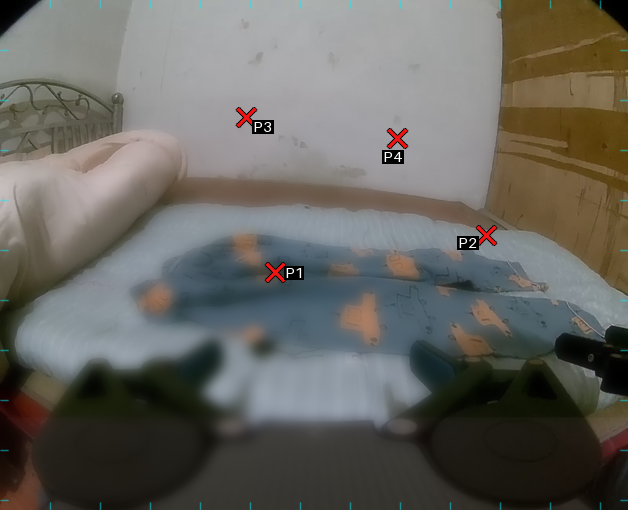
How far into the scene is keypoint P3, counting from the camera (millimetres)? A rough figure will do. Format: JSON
{"answer_mm": 1425}
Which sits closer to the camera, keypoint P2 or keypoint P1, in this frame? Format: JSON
{"answer": "keypoint P1"}
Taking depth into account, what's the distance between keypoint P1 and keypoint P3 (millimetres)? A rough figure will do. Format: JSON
{"answer_mm": 1380}
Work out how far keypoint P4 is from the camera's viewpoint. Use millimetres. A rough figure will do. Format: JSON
{"answer_mm": 1430}
